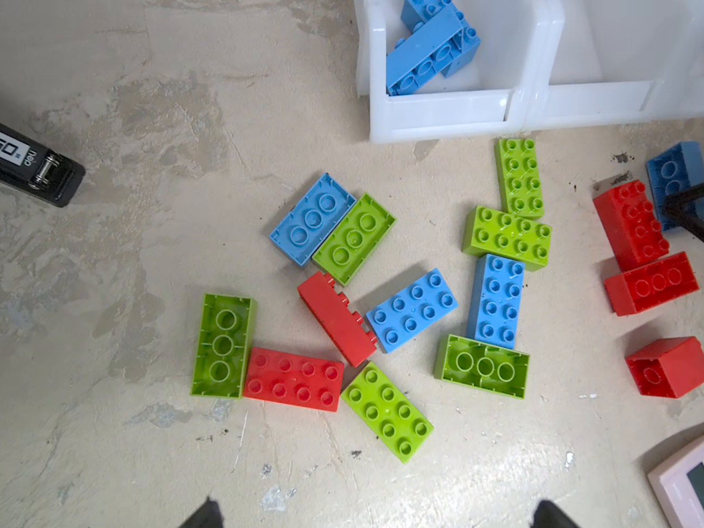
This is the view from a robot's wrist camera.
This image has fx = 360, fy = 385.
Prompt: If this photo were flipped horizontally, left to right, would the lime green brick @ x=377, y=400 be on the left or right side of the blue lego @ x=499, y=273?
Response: right

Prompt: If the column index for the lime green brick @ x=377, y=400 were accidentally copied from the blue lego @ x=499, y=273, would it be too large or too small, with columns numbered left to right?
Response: too large

